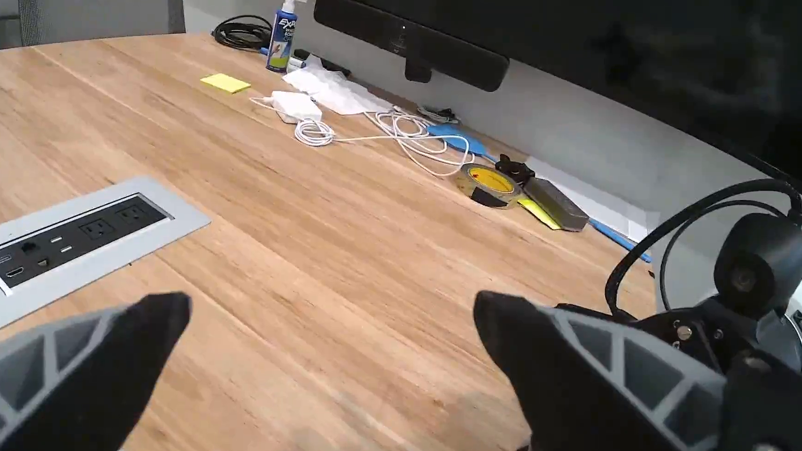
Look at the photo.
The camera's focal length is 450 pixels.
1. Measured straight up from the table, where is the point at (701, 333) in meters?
0.229
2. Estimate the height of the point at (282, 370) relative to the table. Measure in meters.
0.000
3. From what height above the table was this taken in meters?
0.314
